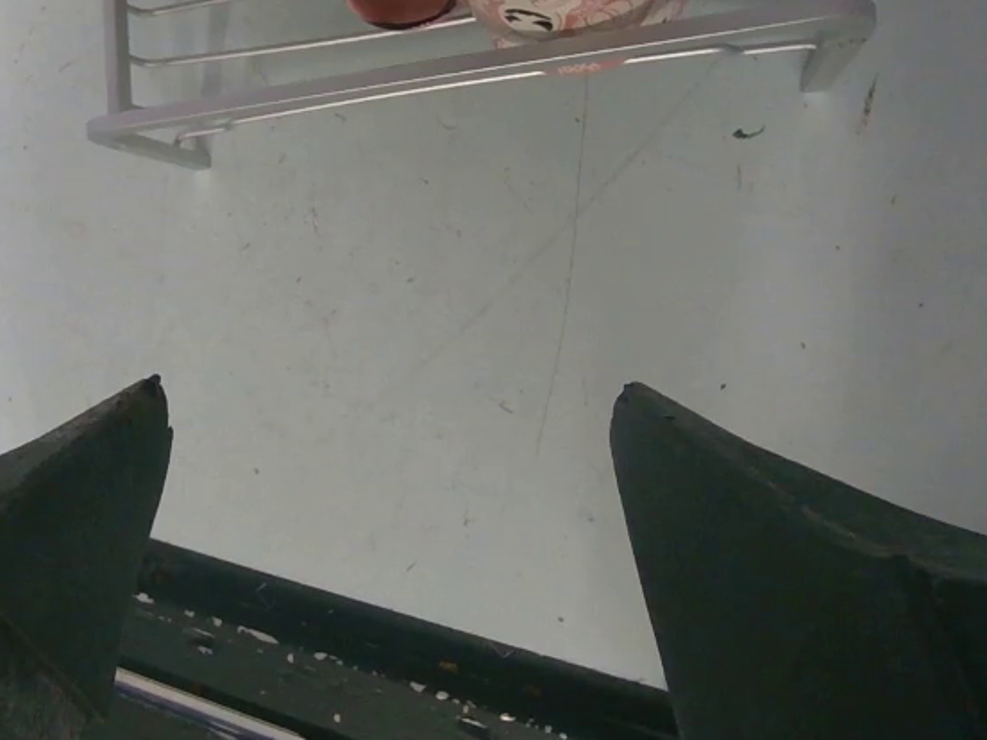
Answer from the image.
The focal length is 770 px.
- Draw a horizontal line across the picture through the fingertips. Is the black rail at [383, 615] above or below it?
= below
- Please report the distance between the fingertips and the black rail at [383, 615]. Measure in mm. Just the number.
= 285
